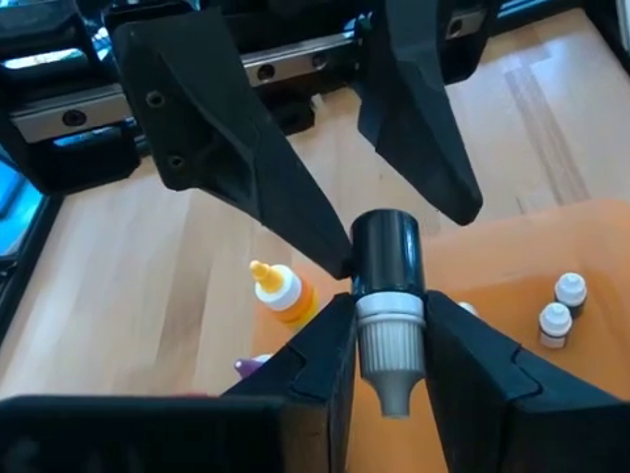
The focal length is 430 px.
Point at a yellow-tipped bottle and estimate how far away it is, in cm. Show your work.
Location: (285, 293)
Endpoints: (268, 306), (296, 273)
Apparent span = sqrt((296 - 268)^2 + (306 - 273)^2) = 43 px
True span ≈ 2.7 cm
Depth = focal length * true span / apparent span = 430 * 2.7 / 43 = 27.0 cm
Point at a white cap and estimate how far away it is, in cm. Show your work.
Location: (571, 287)
Endpoints: (571, 272), (571, 306)
Apparent span = 306 - 272 = 34 px
True span ≈ 2.2 cm
Depth = focal length * true span / apparent span = 430 * 2.2 / 34 = 27.8 cm
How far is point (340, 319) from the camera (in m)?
0.09
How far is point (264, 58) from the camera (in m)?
0.14
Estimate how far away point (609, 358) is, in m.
0.27
